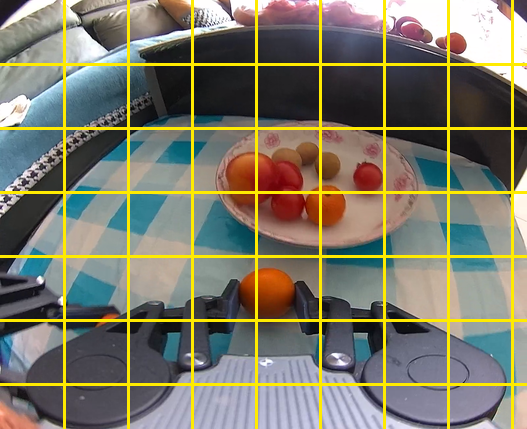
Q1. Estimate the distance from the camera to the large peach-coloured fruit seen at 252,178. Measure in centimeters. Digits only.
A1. 17.8

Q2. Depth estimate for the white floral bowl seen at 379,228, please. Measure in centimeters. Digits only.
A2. 16.5

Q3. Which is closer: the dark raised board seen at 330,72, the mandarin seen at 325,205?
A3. mandarin

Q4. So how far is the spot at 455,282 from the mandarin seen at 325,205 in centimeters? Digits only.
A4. 12.6

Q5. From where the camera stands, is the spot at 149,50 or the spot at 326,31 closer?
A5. spot at 326,31

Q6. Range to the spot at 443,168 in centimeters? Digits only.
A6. 24.3

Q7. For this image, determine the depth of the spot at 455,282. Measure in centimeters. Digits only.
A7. 15.0

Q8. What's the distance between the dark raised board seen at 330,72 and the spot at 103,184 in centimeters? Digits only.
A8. 32.5

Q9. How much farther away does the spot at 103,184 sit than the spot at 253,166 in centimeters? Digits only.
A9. 9.2

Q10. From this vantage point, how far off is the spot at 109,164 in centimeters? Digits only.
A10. 30.0

